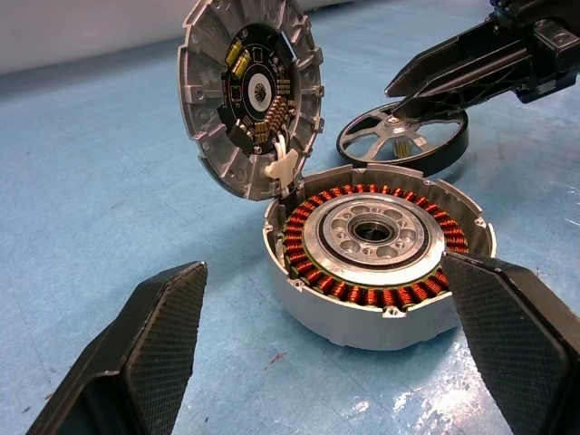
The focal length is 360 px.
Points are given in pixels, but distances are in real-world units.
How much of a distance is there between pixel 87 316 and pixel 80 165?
14.1cm

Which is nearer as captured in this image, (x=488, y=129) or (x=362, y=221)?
(x=362, y=221)

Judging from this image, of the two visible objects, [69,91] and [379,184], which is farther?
[69,91]

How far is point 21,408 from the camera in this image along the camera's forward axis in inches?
5.03

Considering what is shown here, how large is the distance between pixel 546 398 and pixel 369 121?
0.211 m

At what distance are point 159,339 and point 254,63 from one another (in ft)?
0.350

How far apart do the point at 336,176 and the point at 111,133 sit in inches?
8.29

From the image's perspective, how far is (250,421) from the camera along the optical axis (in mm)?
119

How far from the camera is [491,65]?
19.0cm

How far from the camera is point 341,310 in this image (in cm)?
11.7

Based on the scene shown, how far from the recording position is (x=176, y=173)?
0.240 metres

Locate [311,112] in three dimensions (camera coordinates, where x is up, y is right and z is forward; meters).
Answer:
(0.050, 0.010, 0.167)

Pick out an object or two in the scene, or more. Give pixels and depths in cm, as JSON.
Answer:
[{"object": "housing", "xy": [381, 246], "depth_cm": 14.0}]

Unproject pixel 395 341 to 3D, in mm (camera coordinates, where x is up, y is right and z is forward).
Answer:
(-41, 35, 121)

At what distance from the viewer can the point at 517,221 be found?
19.1cm

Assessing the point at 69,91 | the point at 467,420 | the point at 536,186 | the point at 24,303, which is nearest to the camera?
the point at 467,420

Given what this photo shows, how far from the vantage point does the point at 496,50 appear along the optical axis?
0.195 meters

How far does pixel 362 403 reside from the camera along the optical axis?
0.123m
